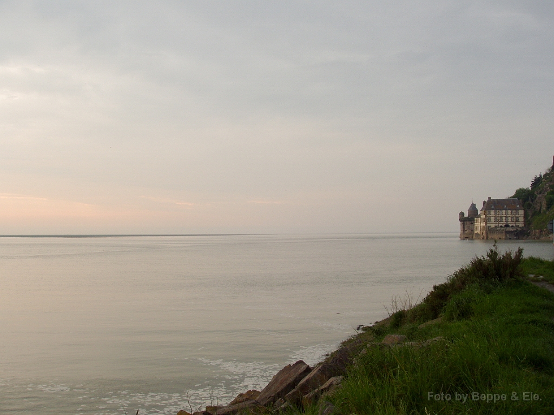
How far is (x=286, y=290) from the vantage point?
30109 millimetres

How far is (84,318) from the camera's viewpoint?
20922 millimetres

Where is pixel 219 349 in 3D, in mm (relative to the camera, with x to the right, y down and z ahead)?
(-1881, 4637, 14867)

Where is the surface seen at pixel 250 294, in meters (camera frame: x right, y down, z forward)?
(-1.66, 5.42, 28.23)

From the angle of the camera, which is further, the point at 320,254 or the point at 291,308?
the point at 320,254

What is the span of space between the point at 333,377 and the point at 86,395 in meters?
7.05

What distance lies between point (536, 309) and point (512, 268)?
3735 millimetres

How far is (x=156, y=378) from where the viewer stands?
11.9m

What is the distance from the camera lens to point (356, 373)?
6.21m

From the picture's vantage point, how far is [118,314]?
21.6 m

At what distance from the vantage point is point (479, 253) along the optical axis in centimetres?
6694

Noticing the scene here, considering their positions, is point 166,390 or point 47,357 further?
point 47,357

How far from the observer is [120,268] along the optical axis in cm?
4928

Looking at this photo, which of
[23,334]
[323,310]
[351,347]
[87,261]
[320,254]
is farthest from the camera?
[320,254]

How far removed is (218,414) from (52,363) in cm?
792

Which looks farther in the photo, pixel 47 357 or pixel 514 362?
pixel 47 357

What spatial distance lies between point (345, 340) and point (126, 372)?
7004 mm

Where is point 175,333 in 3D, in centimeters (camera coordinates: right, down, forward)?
(-386, 476, 1723)

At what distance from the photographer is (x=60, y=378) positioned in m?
12.2

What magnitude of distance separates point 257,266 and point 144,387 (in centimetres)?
4144

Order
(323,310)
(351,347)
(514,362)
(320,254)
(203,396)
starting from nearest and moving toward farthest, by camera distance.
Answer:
(514,362)
(351,347)
(203,396)
(323,310)
(320,254)

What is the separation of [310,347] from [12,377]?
8645mm

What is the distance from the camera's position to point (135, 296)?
91.7ft
